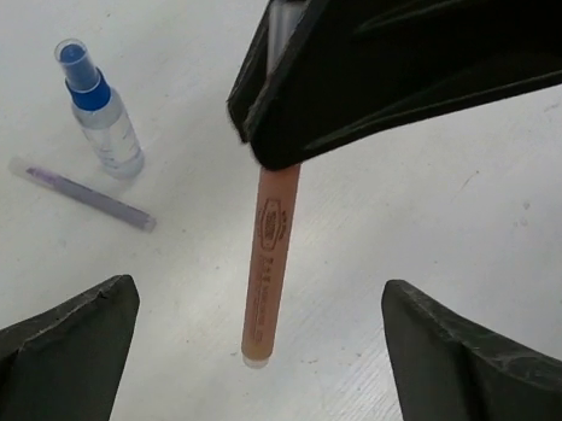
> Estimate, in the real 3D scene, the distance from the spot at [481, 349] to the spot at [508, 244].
Measured point to point, the spot at [481, 349] and the spot at [508, 244] are 325 mm apart.
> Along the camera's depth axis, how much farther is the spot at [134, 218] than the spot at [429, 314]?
Relative to the spot at [429, 314], the spot at [134, 218] is further back by 244 mm.
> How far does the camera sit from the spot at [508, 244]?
The distance between the lens and the spot at [508, 244] is 379 mm.
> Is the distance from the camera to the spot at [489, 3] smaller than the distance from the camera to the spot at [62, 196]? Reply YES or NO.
YES.
